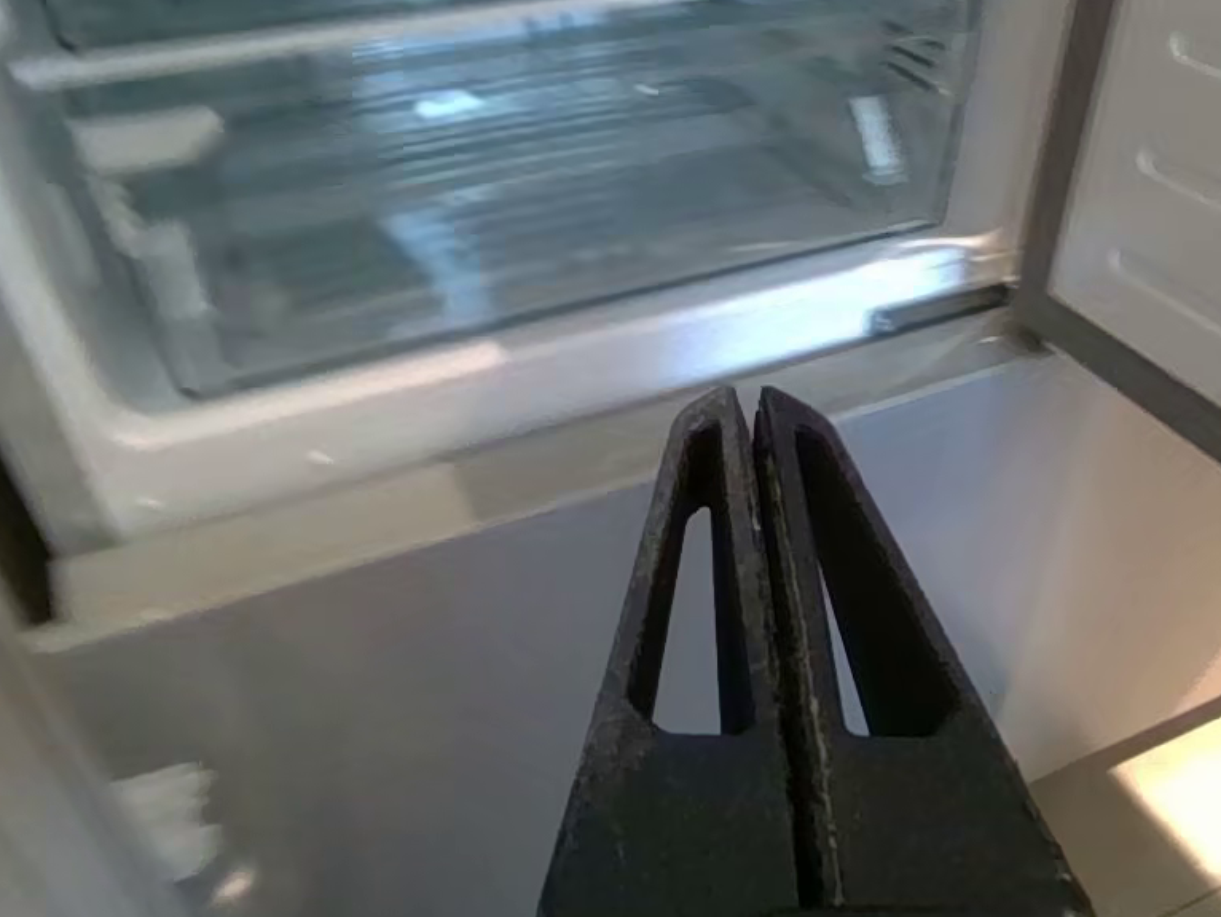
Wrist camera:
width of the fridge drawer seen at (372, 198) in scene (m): 0.149
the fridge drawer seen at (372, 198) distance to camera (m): 0.487
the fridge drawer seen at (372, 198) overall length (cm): 45.2
